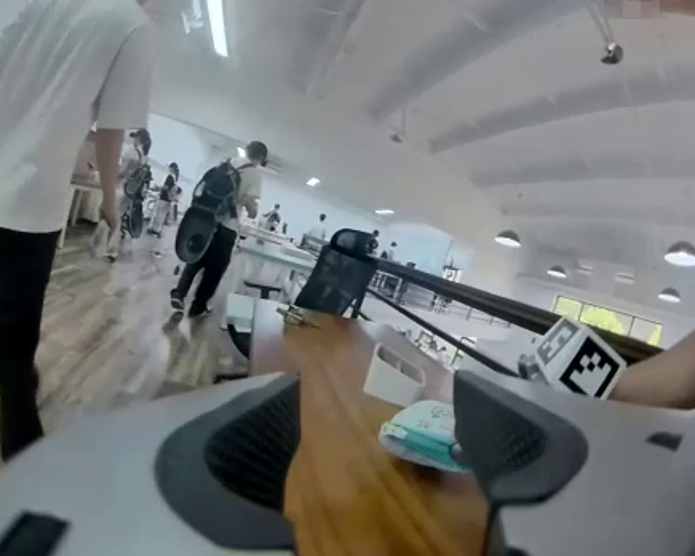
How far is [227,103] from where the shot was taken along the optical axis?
123.84 inches

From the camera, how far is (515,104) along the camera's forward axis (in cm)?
234.3

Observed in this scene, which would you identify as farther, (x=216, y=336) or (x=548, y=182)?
(x=548, y=182)

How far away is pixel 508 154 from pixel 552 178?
2.980ft

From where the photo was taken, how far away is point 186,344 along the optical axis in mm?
1554

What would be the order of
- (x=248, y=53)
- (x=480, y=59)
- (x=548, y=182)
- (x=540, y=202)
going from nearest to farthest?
(x=480, y=59) < (x=248, y=53) < (x=548, y=182) < (x=540, y=202)

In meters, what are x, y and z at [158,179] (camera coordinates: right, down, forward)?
(-3.409, -1.656, 3.562)

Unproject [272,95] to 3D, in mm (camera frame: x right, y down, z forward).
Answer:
(-1321, -2978, 3291)

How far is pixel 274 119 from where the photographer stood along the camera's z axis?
136.18 inches

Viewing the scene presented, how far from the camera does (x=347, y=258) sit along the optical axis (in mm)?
1470

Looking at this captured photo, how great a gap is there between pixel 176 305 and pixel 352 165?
3544 mm

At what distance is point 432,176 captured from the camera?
14.947 ft

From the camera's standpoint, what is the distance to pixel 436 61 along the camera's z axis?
216.6 centimetres

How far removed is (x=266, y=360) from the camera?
1.637 feet

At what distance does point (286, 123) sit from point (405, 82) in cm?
202.6

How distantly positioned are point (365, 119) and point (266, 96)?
1.780m

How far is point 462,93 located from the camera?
2577 millimetres

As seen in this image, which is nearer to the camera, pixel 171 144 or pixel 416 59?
pixel 416 59

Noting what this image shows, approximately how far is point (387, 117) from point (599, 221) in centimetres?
476.4

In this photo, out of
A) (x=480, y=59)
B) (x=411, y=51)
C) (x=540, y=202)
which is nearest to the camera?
(x=480, y=59)

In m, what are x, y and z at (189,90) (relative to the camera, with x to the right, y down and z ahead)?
(-2.646, -2.916, 2.882)

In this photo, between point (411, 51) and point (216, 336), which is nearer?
point (216, 336)

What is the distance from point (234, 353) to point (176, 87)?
4217 millimetres
